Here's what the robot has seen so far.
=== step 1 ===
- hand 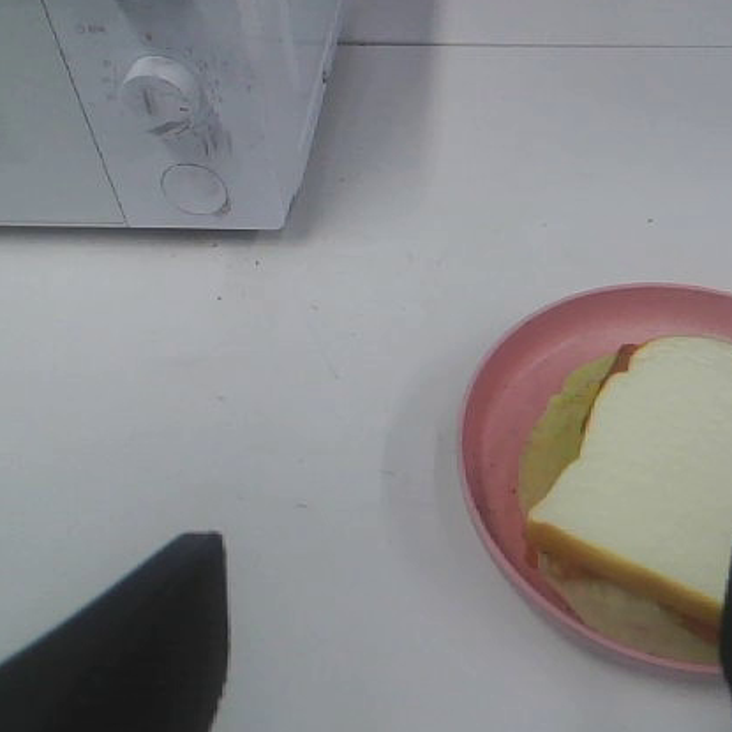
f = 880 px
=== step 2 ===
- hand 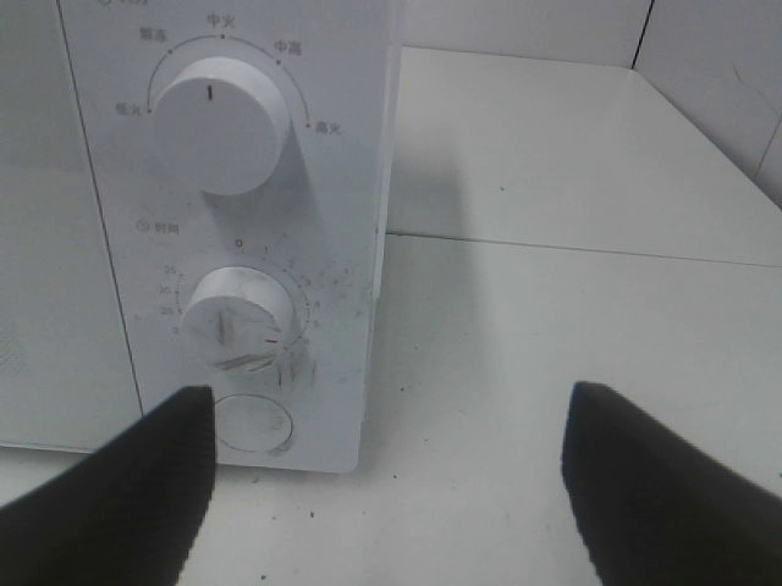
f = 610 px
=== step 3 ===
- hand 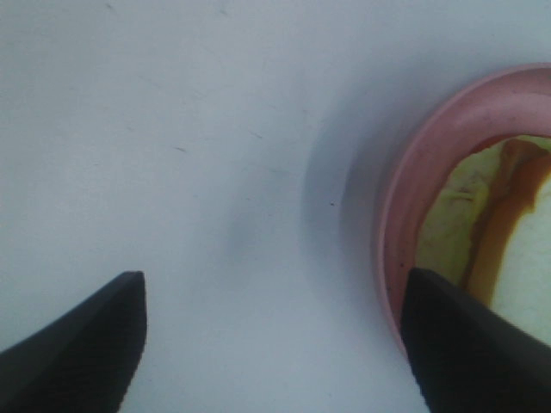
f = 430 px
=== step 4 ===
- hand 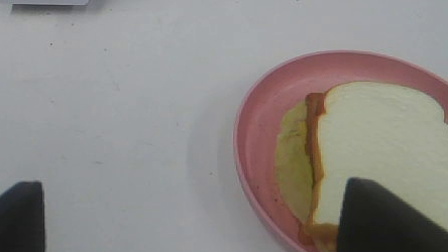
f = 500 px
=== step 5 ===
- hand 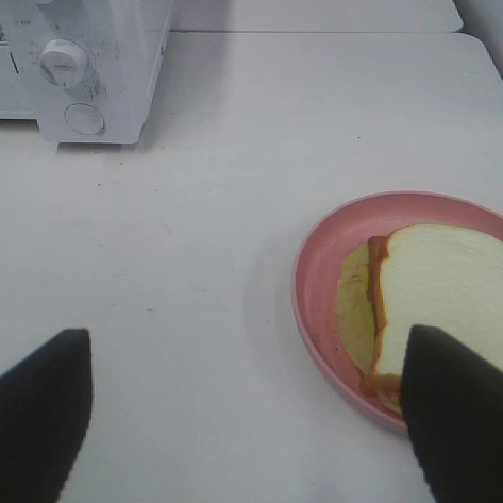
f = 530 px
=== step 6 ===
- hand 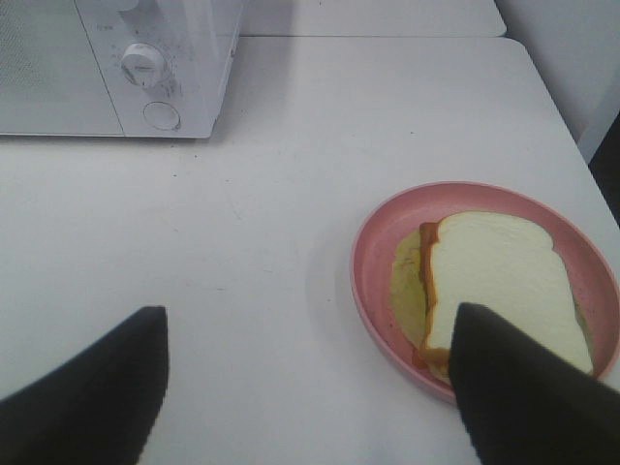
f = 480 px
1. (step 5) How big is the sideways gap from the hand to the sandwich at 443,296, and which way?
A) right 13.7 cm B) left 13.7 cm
A) right 13.7 cm
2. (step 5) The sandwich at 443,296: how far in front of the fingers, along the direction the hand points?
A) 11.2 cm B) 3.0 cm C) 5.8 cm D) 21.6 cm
D) 21.6 cm
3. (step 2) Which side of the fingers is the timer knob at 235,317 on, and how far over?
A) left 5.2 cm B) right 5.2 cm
A) left 5.2 cm
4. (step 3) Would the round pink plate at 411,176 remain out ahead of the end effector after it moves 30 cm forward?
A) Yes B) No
B) No
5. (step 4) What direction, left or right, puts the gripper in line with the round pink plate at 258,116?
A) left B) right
B) right
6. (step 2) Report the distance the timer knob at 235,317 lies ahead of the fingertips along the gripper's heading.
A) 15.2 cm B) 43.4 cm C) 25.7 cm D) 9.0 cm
D) 9.0 cm
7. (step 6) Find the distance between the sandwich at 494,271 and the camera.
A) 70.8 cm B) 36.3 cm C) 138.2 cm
B) 36.3 cm
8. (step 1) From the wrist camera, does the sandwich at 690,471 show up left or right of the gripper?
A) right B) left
A) right
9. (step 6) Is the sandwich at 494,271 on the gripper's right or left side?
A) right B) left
A) right
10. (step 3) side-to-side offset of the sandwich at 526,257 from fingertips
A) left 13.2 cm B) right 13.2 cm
B) right 13.2 cm
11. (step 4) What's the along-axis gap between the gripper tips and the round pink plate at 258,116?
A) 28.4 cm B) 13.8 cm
A) 28.4 cm
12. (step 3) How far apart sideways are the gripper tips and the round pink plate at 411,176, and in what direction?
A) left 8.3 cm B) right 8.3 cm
B) right 8.3 cm
